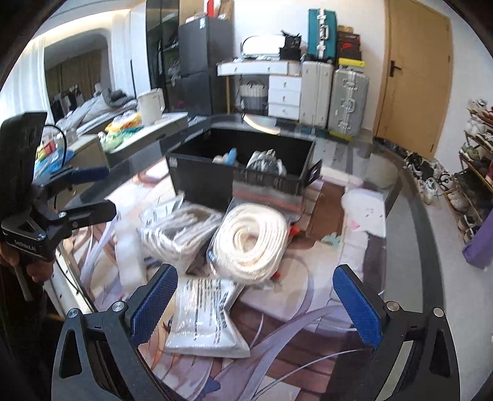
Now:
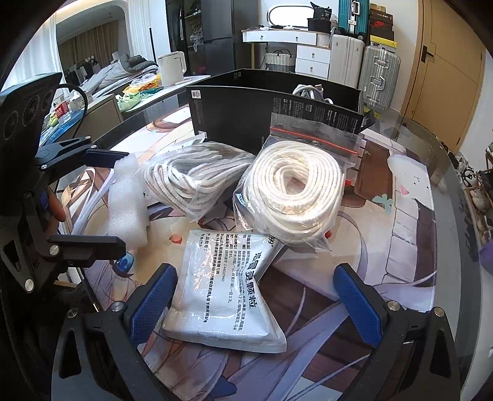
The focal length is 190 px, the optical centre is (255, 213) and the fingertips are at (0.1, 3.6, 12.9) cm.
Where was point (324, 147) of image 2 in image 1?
[274, 207]
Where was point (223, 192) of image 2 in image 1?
[200, 249]
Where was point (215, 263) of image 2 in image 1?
[199, 300]
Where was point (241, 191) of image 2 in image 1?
[212, 249]
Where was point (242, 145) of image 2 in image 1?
[213, 204]
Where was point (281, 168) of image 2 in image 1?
[239, 230]
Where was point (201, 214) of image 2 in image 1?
[186, 267]
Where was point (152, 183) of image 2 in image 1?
[148, 246]
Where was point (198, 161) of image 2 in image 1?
[180, 226]
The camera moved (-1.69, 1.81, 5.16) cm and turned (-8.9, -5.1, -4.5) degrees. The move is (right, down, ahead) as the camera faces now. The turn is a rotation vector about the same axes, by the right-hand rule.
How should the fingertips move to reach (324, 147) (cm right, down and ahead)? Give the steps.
Match in image 1: (274, 207)
Lens distortion: too large to triangulate
Depth by eye ≈ 13.8 cm
Right of the camera ≈ 5.5 cm
Down from the camera ≈ -5.3 cm
From the fingertips = (right, down, depth) - fingertips = (5.5, -5.3, 13.8) - (0.1, 3.6, 12.9) = (5.4, -8.9, 0.9) cm
Would the fingertips close on that exact spot? no
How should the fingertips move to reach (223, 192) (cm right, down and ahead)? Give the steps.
Match in image 1: (200, 249)
Lens distortion: too large to triangulate
Depth by eye ≈ 13.2 cm
Right of the camera = (x - centre x) × depth / focal length = (223 - 255) × 13.2 / 190 = -2.2 cm
Down from the camera = (y - centre y) × depth / focal length = (192 - 213) × 13.2 / 190 = -1.5 cm
From the fingertips = (right, down, depth) - fingertips = (-2.2, -1.5, 13.2) - (0.1, 3.6, 12.9) = (-2.3, -5.1, 0.3) cm
Would the fingertips close on that exact spot? no
